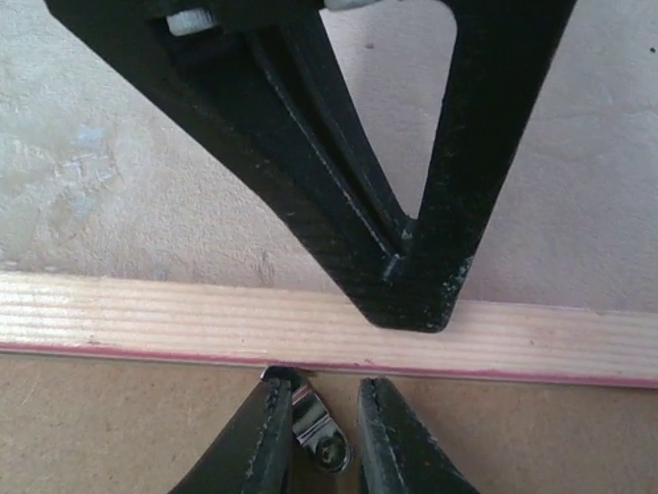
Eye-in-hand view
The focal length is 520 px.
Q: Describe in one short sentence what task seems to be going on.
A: A gripper seems to be reaching for or handling a small shiny metal piece on a brown board.
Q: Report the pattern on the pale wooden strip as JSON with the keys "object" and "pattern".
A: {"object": "pale wooden strip", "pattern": "fine lengthwise grain lines"}
Q: Which direction along each gripper axis, and how far, to get the fingertips on the small metal clip at pixel (320, 428)? Report lengths in cm. Digits only. Count right and up and forward as positive.
A: -0.1, -0.7, 0.2
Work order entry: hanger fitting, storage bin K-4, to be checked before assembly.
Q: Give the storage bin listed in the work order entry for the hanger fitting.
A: The hanger fitting is listed in storage bin K-4.
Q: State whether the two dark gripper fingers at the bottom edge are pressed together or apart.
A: Apart, with a gap
